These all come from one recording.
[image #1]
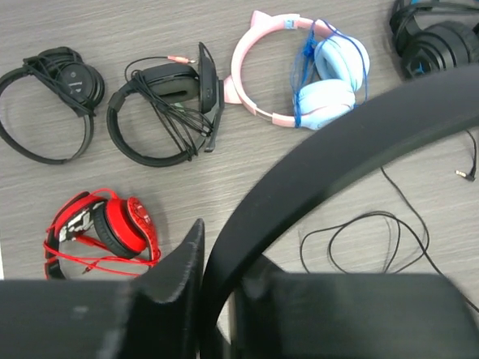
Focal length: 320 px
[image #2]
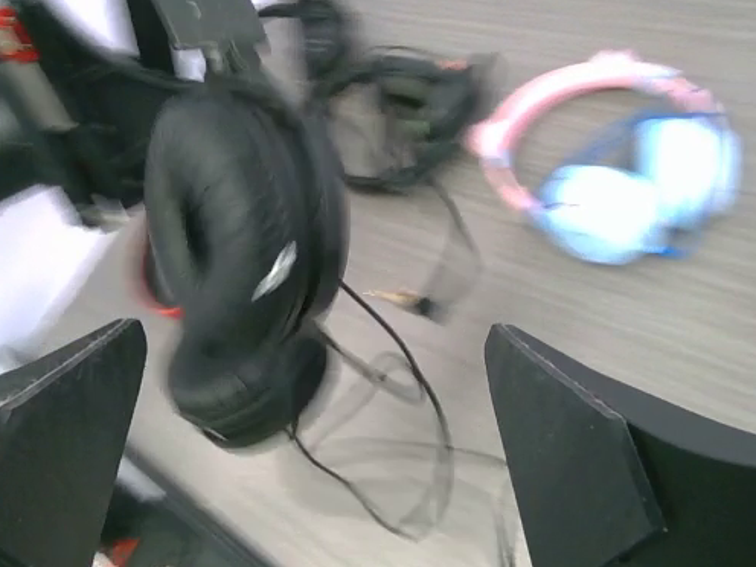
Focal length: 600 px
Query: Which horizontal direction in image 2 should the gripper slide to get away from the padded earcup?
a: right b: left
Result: a: right
